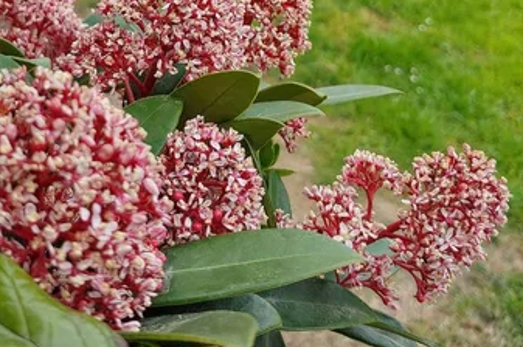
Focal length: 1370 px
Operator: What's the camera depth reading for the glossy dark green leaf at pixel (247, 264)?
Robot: The picture puts the glossy dark green leaf at pixel (247, 264) at a depth of 45.5 cm.
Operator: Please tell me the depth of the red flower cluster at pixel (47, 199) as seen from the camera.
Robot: The red flower cluster at pixel (47, 199) is at a depth of 44.1 cm.
